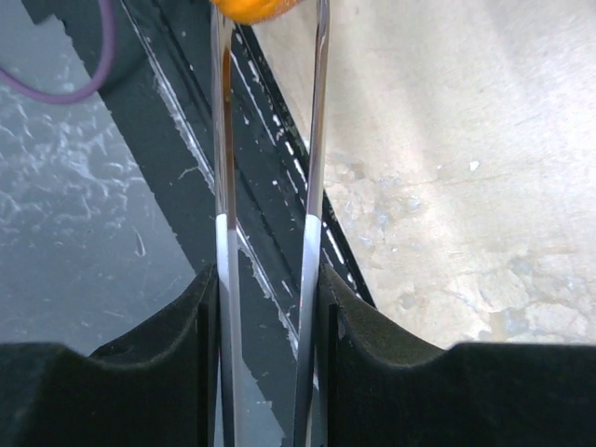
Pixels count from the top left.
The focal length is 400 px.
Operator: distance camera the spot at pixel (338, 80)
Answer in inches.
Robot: roughly 10.4 inches
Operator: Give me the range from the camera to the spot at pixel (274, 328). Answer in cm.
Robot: roughly 31.9 centimeters
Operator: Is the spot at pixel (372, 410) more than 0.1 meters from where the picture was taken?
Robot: no
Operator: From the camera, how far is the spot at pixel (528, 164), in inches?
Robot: roughly 10.5 inches
